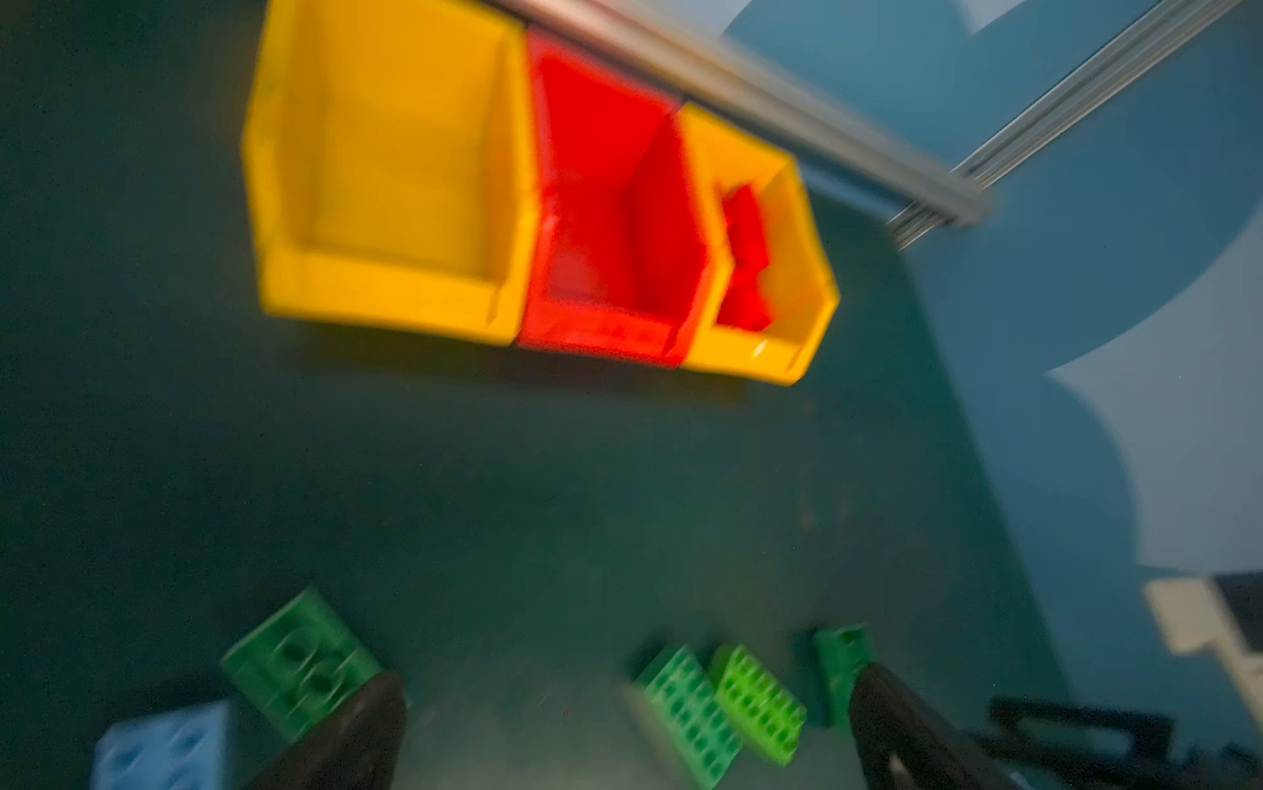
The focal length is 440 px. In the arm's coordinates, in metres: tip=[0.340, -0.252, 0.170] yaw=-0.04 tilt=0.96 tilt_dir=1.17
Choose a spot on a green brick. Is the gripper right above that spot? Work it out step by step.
Green brick: pixel (300, 665)
Going straight down, the gripper lands at: (471, 659)
Offset right in the image ≈ -0.072 m
Offset up in the image ≈ 0.000 m
Image right, in the arm's axes = (cos(yaw), sin(yaw)) = (cos(-0.04), sin(-0.04)) = (0.999, -0.040)
Image up, in the arm's axes = (-sin(yaw), cos(yaw)) = (0.040, 0.999)
Move = offset right * image right + offset up * image up = -0.072 * (0.999, -0.040) + 0.000 * (0.040, 0.999) = (-0.072, 0.003) m
Goal = tip + move = (0.340, -0.252) + (-0.072, 0.003) = (0.268, -0.249) m
Distance to move = sqrt((-0.072)^2 + 0.003^2) = 0.072 m
Lined up (within 0.02 m)? 0.072 >= 0.02, so no
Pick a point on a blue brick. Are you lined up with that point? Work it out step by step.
Blue brick: pixel (155, 752)
Going straight down, the gripper lands at: (471, 659)
Offset right in the image ≈ -0.110 m
Offset up in the image ≈ -0.025 m
Image right, in the arm's axes = (cos(yaw), sin(yaw)) = (cos(-0.04), sin(-0.04)) = (0.999, -0.040)
Image up, in the arm's axes = (-sin(yaw), cos(yaw)) = (0.040, 0.999)
Move = offset right * image right + offset up * image up = -0.110 * (0.999, -0.040) + (-0.025) * (0.040, 0.999) = (-0.111, -0.021) m
Goal = tip + move = (0.340, -0.252) + (-0.111, -0.021) = (0.229, -0.273) m
Distance to move = sqrt((-0.111)^2 + (-0.021)^2) = 0.113 m
Lined up (within 0.02 m)? 0.113 >= 0.02, so no
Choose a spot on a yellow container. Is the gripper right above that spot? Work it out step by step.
Yellow container: pixel (388, 146)
Going straight down, the gripper lands at: (471, 659)
Offset right in the image ≈ -0.093 m
Offset up in the image ≈ 0.288 m
Image right, in the arm's axes = (cos(yaw), sin(yaw)) = (cos(-0.04), sin(-0.04)) = (0.999, -0.040)
Image up, in the arm's axes = (-sin(yaw), cos(yaw)) = (0.040, 0.999)
Move = offset right * image right + offset up * image up = -0.093 * (0.999, -0.040) + 0.288 * (0.040, 0.999) = (-0.081, 0.291) m
Goal = tip + move = (0.340, -0.252) + (-0.081, 0.291) = (0.259, 0.039) m
Distance to move = sqrt((-0.081)^2 + 0.291^2) = 0.302 m
Lined up (within 0.02 m)? 0.302 >= 0.02, so no
